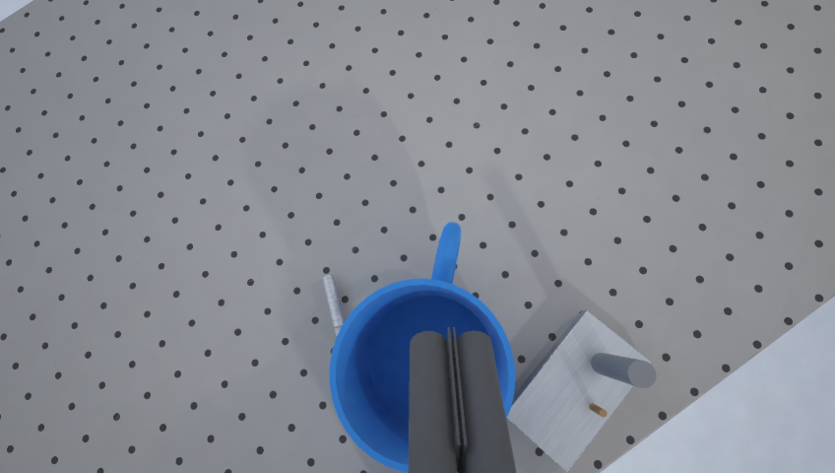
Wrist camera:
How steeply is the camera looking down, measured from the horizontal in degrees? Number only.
77
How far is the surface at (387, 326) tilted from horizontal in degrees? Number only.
0
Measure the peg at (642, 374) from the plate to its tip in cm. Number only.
5
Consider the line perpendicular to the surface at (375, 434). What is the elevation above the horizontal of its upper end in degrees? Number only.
0
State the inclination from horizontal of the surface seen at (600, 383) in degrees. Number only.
0
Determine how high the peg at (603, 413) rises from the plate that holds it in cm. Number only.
2
